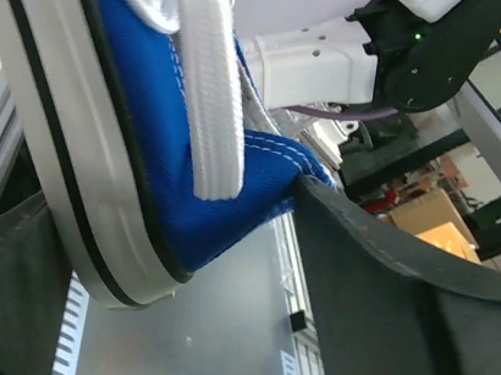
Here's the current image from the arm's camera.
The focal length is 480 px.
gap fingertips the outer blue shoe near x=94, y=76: 61 mm.
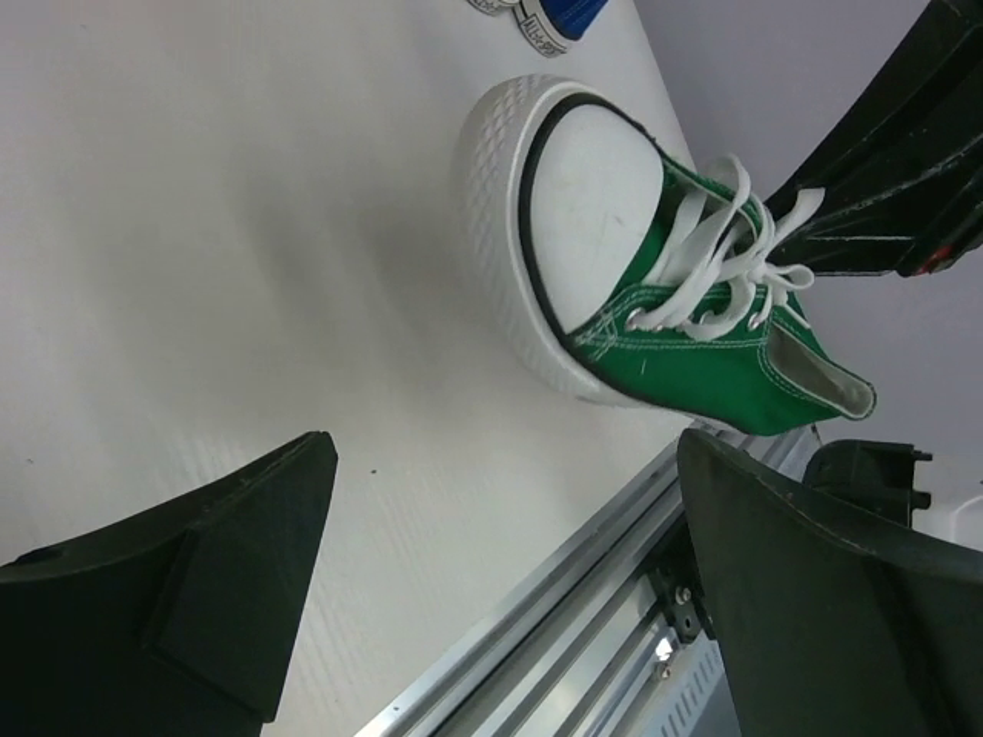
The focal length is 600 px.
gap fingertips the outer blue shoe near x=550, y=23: 415 mm.
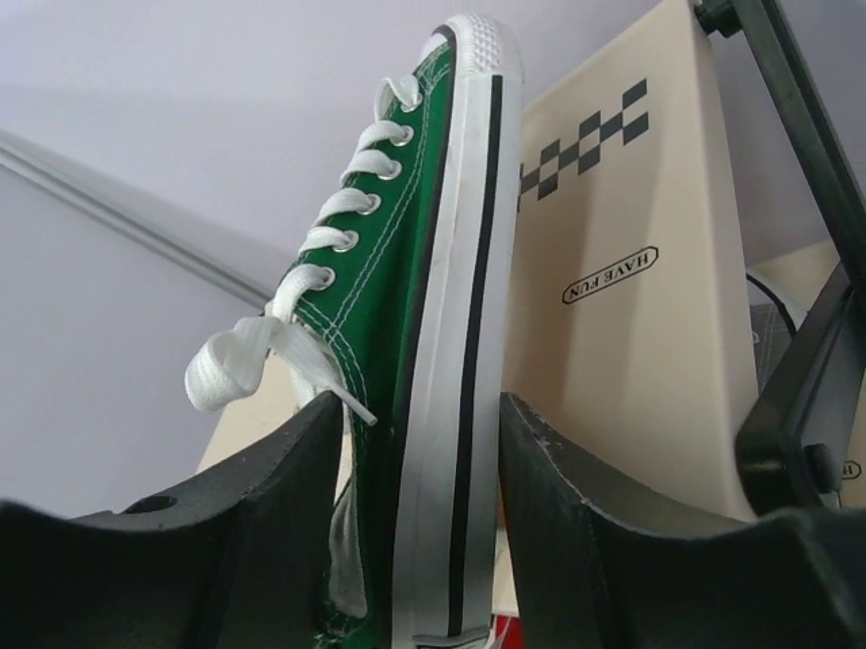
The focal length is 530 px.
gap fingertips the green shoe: 25 mm.
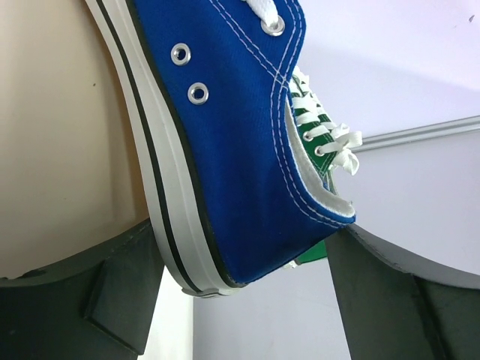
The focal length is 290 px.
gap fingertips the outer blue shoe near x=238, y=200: 43 mm.
